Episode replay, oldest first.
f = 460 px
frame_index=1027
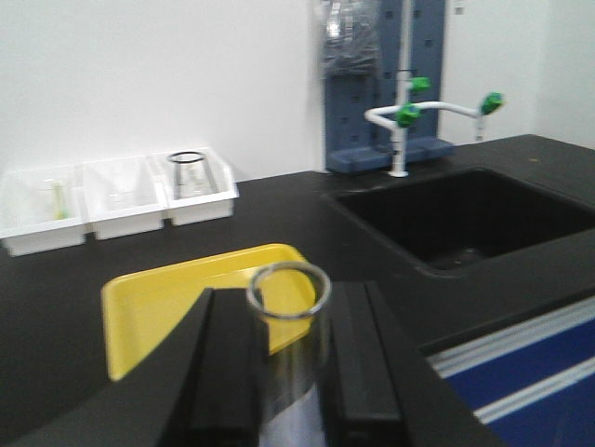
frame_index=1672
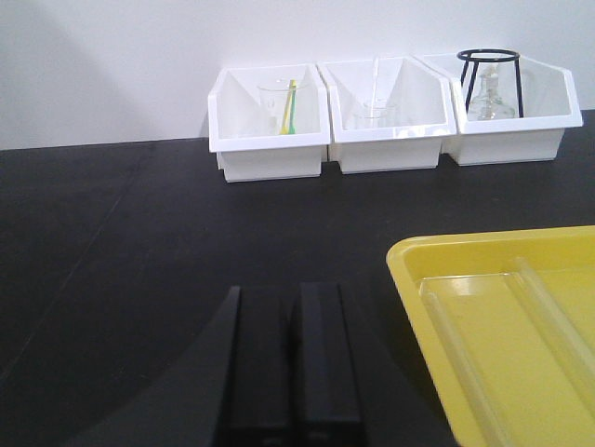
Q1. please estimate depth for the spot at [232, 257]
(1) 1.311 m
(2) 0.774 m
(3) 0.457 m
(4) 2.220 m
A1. 3

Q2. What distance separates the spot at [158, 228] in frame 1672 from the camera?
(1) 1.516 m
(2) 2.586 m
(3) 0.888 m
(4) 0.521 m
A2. 4

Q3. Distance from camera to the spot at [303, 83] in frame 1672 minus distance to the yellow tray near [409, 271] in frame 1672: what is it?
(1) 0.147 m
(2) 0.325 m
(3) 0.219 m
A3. 2

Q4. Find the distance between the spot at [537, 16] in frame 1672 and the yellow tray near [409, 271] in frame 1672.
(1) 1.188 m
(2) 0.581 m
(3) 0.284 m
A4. 2

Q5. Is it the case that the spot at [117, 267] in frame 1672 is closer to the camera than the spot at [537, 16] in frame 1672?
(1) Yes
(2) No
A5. 1

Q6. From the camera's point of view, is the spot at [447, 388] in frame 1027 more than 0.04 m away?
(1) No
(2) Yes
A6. 2

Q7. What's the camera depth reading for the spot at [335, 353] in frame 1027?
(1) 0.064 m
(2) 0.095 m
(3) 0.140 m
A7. 2

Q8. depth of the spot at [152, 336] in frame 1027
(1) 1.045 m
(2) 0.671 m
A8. 2

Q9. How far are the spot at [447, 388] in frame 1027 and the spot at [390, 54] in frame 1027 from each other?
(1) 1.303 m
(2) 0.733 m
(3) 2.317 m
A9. 1

